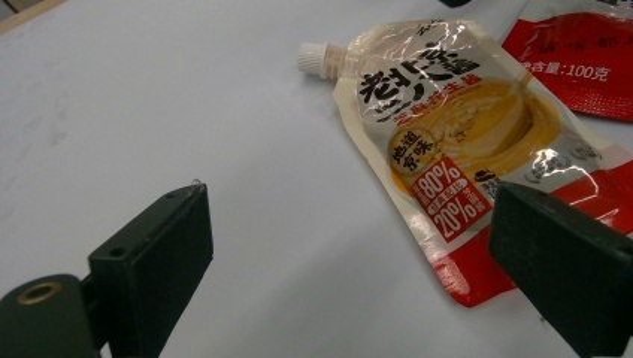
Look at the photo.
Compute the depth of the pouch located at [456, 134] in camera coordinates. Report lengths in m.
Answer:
Around 0.144 m.
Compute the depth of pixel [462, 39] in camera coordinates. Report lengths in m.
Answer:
Around 0.178 m.
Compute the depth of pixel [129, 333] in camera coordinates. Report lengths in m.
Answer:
Around 0.062 m.
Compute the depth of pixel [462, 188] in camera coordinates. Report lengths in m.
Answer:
Around 0.131 m.
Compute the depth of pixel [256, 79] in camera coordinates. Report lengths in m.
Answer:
Around 0.213 m.
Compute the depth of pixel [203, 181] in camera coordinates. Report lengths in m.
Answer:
Around 0.178 m.
